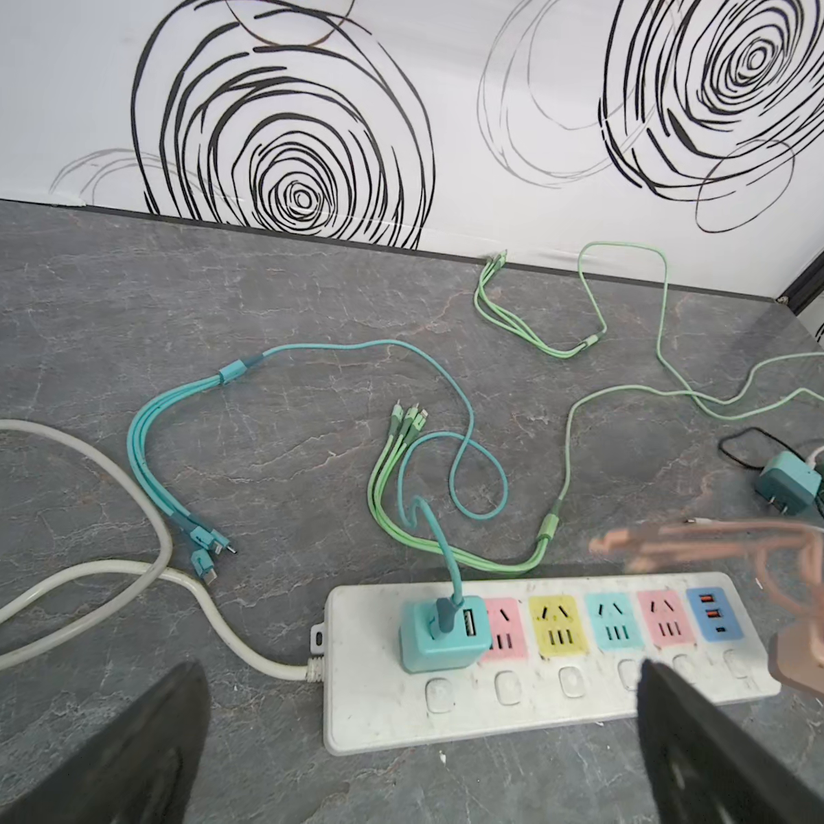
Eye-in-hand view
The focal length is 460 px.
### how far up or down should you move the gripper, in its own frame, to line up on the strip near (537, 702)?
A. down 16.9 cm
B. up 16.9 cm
A. down 16.9 cm

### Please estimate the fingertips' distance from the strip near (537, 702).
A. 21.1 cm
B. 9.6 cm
A. 21.1 cm

